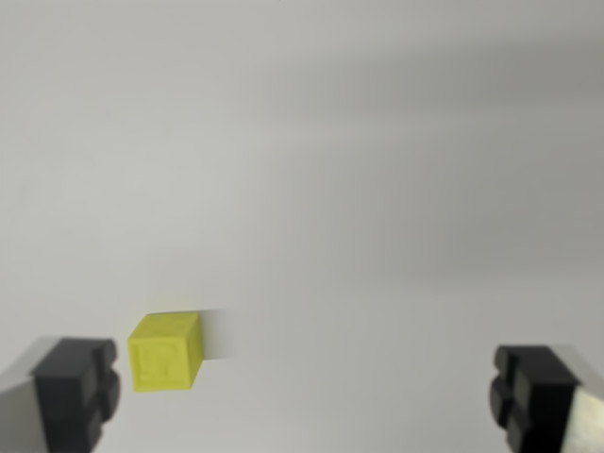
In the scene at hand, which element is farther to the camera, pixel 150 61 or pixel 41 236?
pixel 41 236

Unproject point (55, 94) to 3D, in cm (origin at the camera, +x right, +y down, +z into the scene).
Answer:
(-23.4, -12.3, 44.3)

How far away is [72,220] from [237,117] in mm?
191

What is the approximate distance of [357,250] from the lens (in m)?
0.475

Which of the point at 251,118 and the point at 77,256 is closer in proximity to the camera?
the point at 251,118

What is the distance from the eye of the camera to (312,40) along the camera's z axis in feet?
1.418

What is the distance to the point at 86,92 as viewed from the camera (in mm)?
443

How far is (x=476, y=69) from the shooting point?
0.438m

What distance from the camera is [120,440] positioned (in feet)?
1.706

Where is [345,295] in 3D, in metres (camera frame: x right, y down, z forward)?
(0.037, 0.069, 0.485)

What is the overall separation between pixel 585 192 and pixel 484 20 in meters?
0.190

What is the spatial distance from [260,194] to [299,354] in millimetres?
172

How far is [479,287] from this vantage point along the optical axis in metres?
0.483

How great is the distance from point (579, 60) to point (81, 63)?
452 mm

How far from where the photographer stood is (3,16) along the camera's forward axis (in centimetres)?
42.8

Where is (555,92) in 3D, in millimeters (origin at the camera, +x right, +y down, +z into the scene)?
(226, -125, 442)

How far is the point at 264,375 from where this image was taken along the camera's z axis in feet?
1.653

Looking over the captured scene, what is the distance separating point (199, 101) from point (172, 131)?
0.127ft

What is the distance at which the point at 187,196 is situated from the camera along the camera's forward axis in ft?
1.520

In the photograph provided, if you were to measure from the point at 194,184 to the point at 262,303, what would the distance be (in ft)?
0.449
